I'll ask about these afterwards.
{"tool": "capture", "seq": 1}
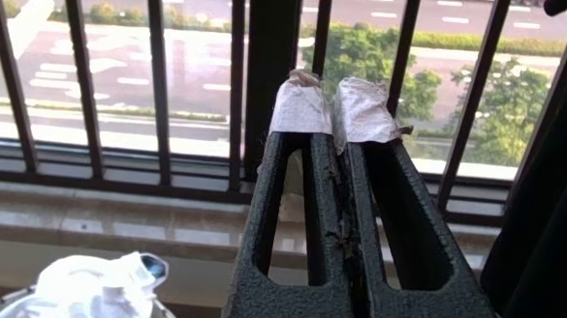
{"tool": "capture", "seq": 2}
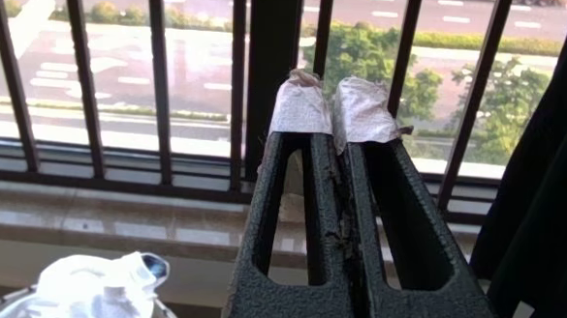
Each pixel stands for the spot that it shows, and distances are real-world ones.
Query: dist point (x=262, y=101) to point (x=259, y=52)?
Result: Around 9.5 cm
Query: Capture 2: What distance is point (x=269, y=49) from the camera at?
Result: Around 102.6 cm
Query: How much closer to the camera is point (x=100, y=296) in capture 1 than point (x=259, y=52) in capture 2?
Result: 16.6 cm
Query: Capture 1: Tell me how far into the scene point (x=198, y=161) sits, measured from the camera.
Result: Around 130.6 cm
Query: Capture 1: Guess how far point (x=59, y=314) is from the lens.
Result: Around 82.3 cm
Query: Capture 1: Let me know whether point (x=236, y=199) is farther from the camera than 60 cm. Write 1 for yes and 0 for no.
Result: 1
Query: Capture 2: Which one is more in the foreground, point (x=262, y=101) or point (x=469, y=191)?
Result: Point (x=262, y=101)
